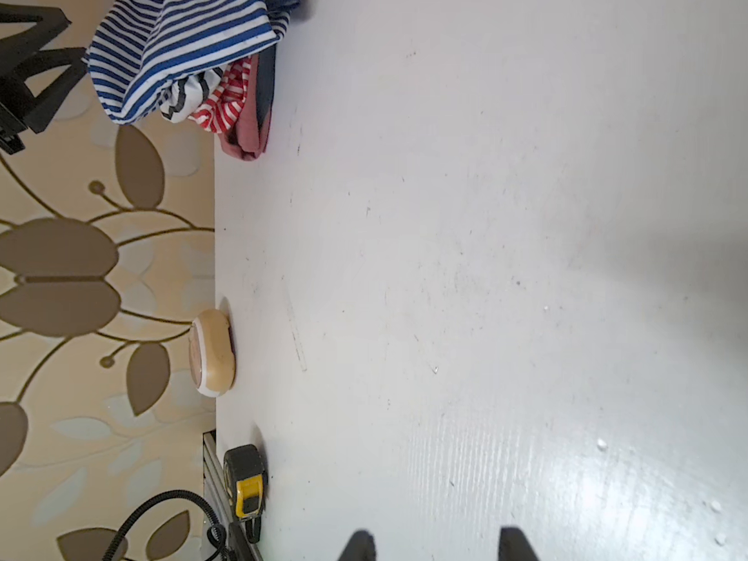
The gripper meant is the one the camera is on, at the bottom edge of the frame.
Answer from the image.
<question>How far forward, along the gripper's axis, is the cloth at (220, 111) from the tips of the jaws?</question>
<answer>34 cm</answer>
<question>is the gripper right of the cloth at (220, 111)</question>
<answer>yes</answer>
